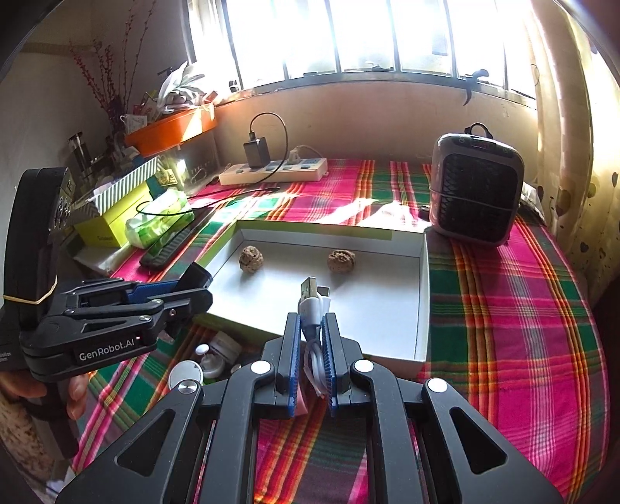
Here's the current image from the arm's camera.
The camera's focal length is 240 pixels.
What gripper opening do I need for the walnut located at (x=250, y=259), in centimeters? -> 2.8
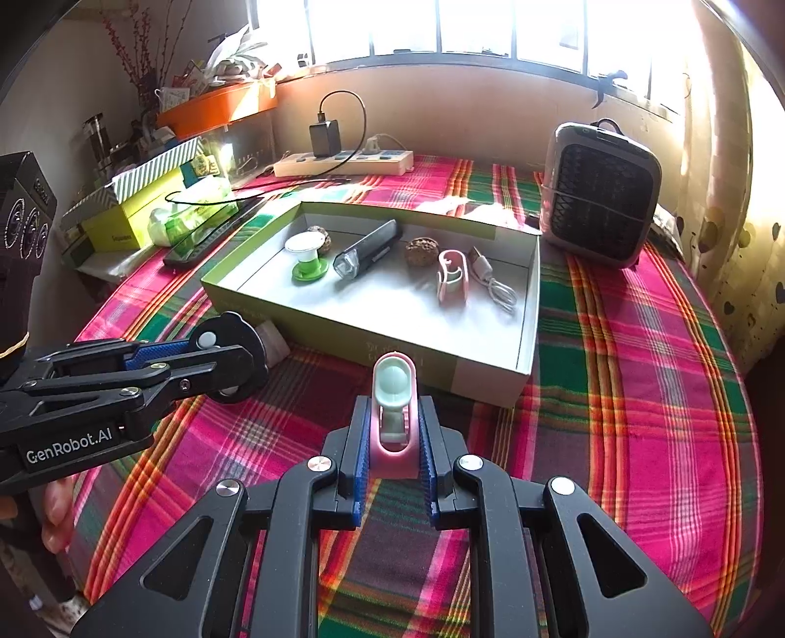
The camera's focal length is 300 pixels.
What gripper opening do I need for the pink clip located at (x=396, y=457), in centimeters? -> 1.7
